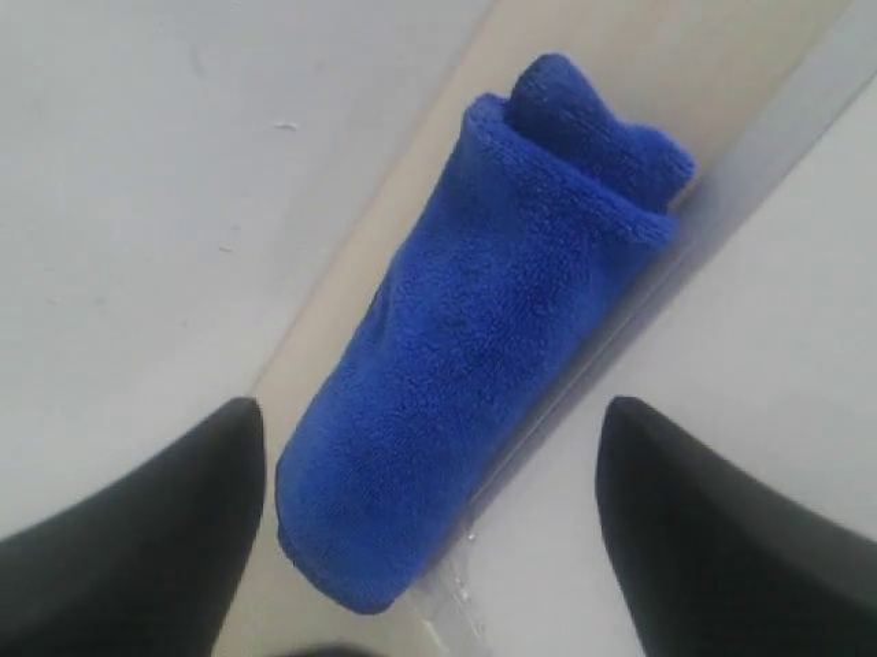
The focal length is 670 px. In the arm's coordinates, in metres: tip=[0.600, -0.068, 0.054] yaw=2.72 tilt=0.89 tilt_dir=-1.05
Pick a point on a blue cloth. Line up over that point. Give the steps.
Blue cloth: pixel (543, 219)
Where the gripper would land: (645, 448)
Error right in the picture ≈ -0.002 m
Error up in the picture ≈ 0.053 m
Picture right, in the arm's axes = (cos(yaw), sin(yaw)) = (cos(2.72), sin(2.72)) = (-0.912, 0.409)
Picture up, in the arm's axes = (-sin(yaw), cos(yaw)) = (-0.409, -0.912)
Move = error right * picture right + error up * picture up = -0.002 * (-0.912, 0.409) + 0.053 * (-0.409, -0.912) = (-0.020, -0.049) m
Goal = tip + move = (0.600, -0.068) + (-0.020, -0.049) = (0.580, -0.117) m
Distance to move = sqrt((-0.020)^2 + (-0.049)^2) = 0.053 m
Lined up to begin with (within 0.02 m)? 0.053 >= 0.02, so no
